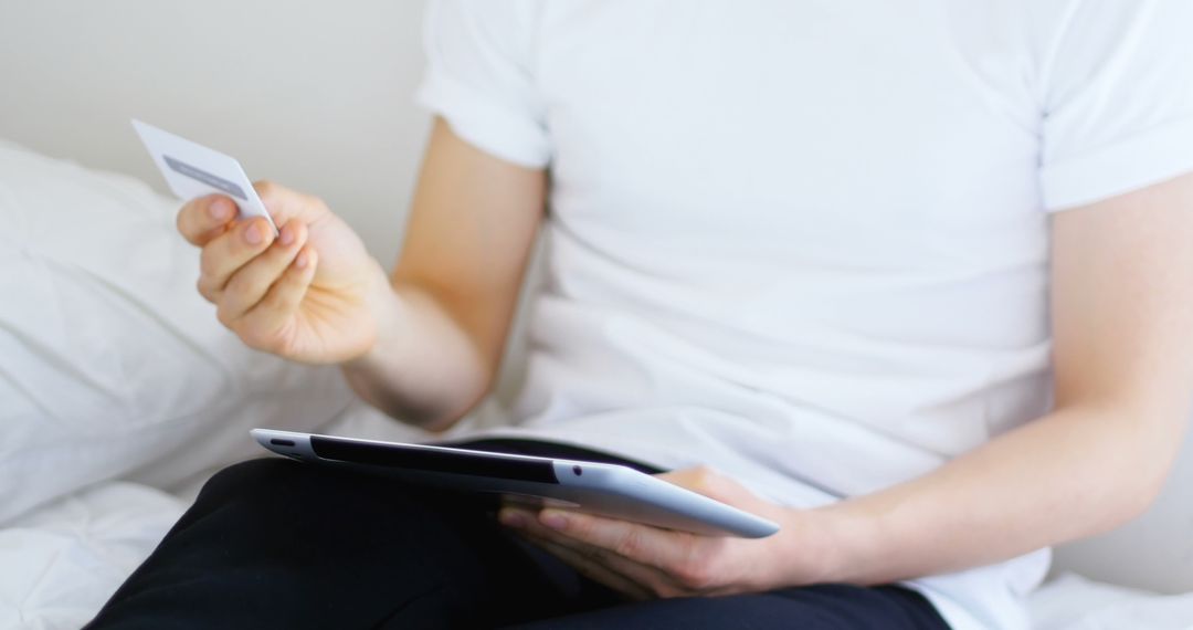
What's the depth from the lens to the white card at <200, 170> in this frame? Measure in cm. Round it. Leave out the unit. 98
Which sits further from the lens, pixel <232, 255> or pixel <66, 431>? pixel <66, 431>
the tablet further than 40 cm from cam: Yes.
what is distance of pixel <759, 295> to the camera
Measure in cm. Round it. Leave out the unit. 112
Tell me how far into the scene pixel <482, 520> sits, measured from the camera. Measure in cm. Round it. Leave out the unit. 105
